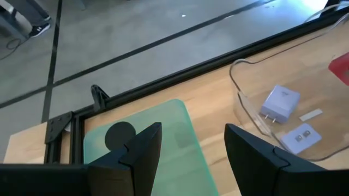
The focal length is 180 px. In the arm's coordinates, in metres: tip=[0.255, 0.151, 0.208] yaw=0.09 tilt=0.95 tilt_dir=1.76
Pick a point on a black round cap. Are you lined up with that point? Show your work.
Black round cap: pixel (121, 135)
Going straight down, the gripper lands at: (202, 185)
Gap right in the picture ≈ -0.111 m
Gap up in the picture ≈ 0.056 m
Picture right, in the arm's axes = (cos(yaw), sin(yaw)) = (cos(0.09), sin(0.09)) = (0.996, 0.090)
Picture up, in the arm's axes = (-sin(yaw), cos(yaw)) = (-0.090, 0.996)
Move = gap right × picture right + gap up × picture up = -0.111 × (0.996, 0.090) + 0.056 × (-0.090, 0.996) = (-0.116, 0.046) m
Goal = tip + move = (0.255, 0.151) + (-0.116, 0.046) = (0.139, 0.197) m
Distance to move = √((-0.116)² + 0.046²) = 0.125 m
Lined up (within 0.02 m)? 0.125 ≥ 0.02, so no
